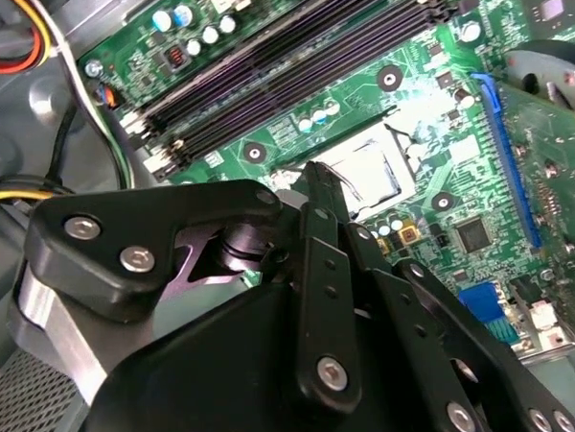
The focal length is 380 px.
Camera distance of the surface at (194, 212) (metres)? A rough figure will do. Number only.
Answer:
0.09
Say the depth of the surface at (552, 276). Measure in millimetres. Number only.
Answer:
229
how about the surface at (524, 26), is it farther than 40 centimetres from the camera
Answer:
No.
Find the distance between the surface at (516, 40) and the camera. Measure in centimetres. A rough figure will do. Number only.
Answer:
17
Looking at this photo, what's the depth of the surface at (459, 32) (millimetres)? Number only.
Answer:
166
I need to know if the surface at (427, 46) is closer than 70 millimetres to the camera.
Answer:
No.
